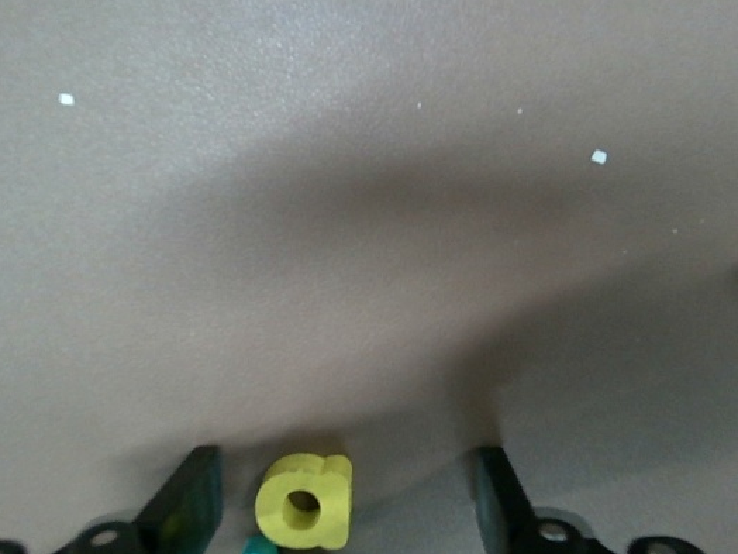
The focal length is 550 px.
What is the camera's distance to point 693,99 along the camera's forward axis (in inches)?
4.90

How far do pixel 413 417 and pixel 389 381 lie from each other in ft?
0.041

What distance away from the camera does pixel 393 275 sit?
0.136m

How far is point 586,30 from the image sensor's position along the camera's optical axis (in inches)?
4.77

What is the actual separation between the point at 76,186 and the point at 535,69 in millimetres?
113

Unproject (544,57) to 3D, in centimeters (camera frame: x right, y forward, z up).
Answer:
(4.0, 12.3, 5.1)

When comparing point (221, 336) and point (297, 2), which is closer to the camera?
point (297, 2)

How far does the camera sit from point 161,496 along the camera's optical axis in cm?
12.9

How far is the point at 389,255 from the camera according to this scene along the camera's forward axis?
13.5cm

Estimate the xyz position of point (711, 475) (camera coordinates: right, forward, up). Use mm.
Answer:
(95, 149, -55)

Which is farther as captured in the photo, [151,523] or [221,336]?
[221,336]

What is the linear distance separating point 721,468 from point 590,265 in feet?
0.234

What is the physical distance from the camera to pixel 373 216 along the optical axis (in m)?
0.133

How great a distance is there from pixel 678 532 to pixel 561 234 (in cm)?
9.5

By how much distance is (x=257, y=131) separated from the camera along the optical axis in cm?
12.8

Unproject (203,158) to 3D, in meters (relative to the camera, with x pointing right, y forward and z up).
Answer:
(-0.039, 0.130, 0.028)

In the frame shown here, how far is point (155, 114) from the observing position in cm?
12.8

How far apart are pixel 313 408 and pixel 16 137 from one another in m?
0.098

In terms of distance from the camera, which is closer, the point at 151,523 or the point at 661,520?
the point at 151,523

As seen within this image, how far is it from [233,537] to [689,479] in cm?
12.9

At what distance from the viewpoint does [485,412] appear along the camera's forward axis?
14.5cm
